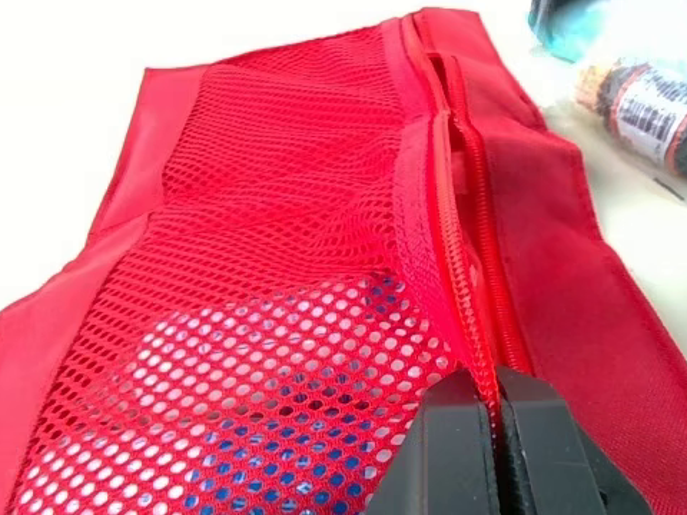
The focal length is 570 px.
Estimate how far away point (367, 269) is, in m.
0.14
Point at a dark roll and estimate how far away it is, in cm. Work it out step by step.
Pixel: (670, 115)
Endpoints: (627, 156), (683, 80)
Span in the image = sqrt((683 - 627)^2 + (156 - 80)^2) = 94 px
Actual span: about 2.9 cm
Depth = focal length * actual span / span in the image = 570 * 2.9 / 94 = 17.6 cm
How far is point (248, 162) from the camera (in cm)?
20.2
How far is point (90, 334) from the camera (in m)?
0.15
